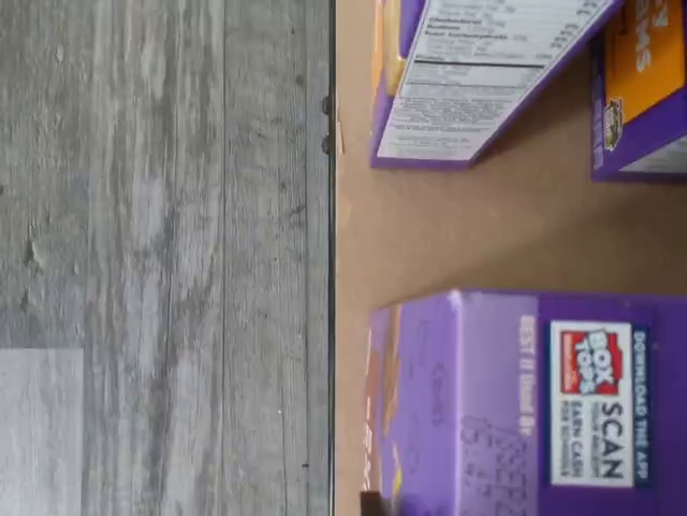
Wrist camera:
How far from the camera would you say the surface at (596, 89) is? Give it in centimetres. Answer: 30.4 cm
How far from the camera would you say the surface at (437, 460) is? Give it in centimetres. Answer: 11.3 cm
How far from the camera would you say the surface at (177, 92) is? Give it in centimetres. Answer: 37.5 cm
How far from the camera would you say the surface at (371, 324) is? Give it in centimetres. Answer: 26.8 cm
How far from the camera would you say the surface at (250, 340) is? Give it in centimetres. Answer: 36.6 cm
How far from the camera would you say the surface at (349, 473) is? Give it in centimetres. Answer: 29.4 cm
